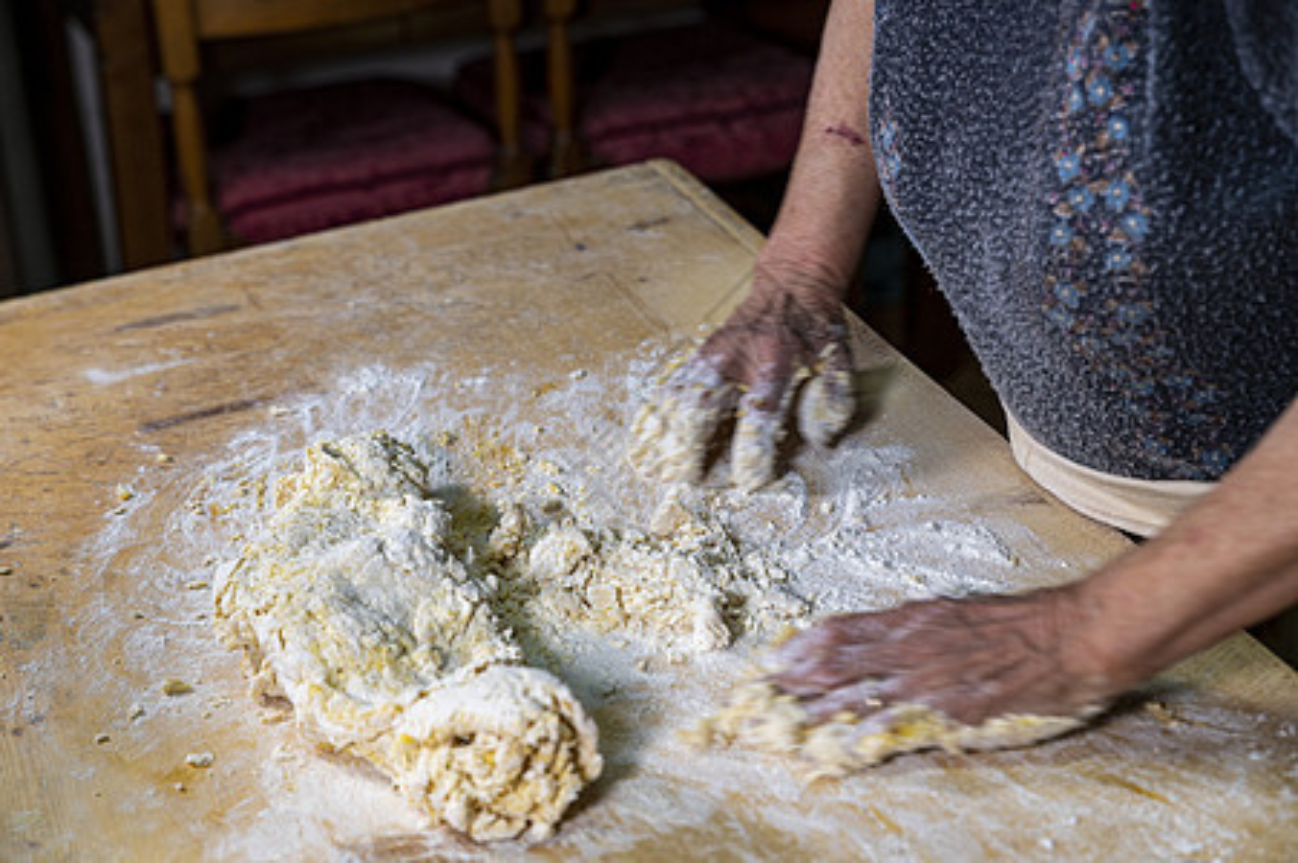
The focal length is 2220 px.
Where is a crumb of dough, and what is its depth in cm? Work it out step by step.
Pixel: (401, 645)
Edges: (274, 490), (551, 829)
Span in pixels = √((551 - 274)² + (829 - 490)²) = 438 px
Real span ≈ 23.7 cm
Depth = focal length × real span / span in pixels = 2220 × 23.7 / 438 = 120.1 cm
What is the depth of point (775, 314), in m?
1.450
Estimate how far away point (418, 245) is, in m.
1.672
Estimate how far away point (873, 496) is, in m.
1.355
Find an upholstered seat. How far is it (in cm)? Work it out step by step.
Pixel: (672, 99)
Edges: (456, 90), (804, 104)
Span in pixels = √((804 - 456)² + (104 - 90)²) = 348 px
Real span ≈ 40.8 cm
Depth = focal length × real span / span in pixels = 2220 × 40.8 / 348 = 260.3 cm
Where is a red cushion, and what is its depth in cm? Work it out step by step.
Pixel: (346, 159)
Edges: (214, 179), (490, 136)
Span in pixels = √((490 - 214)² + (179 - 136)²) = 279 px
Real span ≈ 31.0 cm
Depth = focal length × real span / span in pixels = 2220 × 31.0 / 279 = 246.7 cm
